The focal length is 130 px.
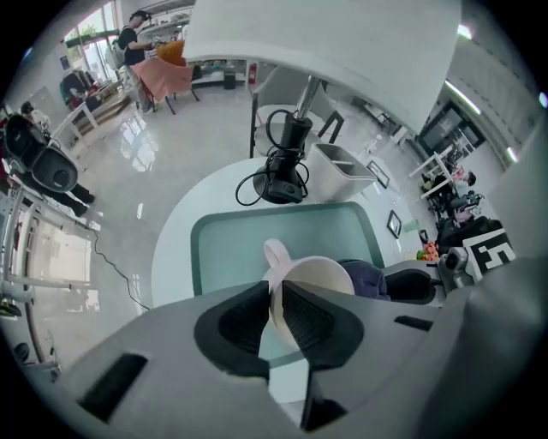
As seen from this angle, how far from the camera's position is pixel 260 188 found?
231 mm

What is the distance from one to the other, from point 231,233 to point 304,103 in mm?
201

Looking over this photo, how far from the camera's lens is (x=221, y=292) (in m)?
0.080

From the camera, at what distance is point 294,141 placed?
154 millimetres

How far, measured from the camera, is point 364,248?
0.237 metres

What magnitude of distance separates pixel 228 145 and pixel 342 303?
55.97 inches

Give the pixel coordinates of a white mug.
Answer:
(309, 275)

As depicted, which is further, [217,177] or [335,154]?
[335,154]

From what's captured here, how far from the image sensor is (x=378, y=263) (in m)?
0.222

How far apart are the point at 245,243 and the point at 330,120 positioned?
878 mm

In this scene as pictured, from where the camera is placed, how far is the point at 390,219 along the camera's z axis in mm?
608

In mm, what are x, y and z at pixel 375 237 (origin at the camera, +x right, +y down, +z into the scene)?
(219, 41, 237)

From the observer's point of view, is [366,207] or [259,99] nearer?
[366,207]

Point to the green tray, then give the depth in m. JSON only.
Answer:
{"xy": [230, 249], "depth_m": 0.190}

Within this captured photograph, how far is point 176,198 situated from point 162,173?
350 millimetres

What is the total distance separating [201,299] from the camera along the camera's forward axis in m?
0.067

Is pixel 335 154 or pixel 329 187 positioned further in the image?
pixel 335 154

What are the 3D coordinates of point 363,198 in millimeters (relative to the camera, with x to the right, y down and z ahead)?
(231, -53, 294)

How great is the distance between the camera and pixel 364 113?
2823mm

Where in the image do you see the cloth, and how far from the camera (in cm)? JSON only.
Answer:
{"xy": [375, 279], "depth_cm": 9.6}
